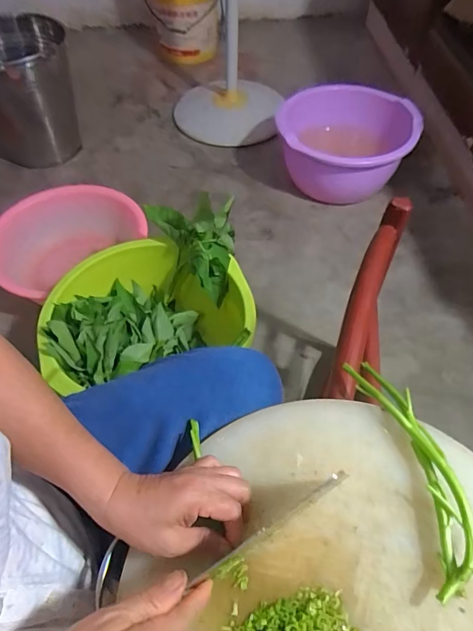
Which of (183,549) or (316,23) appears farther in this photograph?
(316,23)

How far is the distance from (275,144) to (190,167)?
27.0 cm

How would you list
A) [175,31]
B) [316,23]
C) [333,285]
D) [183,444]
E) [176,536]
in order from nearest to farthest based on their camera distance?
[176,536] < [183,444] < [333,285] < [175,31] < [316,23]

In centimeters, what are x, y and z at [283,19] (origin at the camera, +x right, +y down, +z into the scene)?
(19.4, -121.5, 190.7)

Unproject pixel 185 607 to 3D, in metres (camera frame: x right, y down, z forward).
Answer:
(-0.035, 0.201, 0.268)

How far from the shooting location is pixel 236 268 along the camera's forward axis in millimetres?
863

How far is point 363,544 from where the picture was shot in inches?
13.76

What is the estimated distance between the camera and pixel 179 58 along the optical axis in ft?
5.819

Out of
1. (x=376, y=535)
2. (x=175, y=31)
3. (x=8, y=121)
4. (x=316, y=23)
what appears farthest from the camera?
(x=316, y=23)

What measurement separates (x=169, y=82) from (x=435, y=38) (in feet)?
2.920

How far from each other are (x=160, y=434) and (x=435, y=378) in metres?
0.728

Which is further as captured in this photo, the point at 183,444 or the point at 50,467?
the point at 183,444

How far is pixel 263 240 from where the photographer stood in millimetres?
1190

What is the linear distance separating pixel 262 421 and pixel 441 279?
0.825 metres

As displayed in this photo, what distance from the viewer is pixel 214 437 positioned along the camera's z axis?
1.348ft

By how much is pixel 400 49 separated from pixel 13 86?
1.279 meters

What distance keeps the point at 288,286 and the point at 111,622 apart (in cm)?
89.2

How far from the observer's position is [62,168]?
4.360ft

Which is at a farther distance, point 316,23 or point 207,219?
point 316,23

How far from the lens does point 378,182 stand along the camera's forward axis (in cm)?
116.1

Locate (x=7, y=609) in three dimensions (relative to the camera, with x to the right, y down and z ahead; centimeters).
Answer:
(-17.1, 22.0, 28.8)

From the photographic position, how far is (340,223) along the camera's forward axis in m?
1.219

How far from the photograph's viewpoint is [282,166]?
52.23 inches
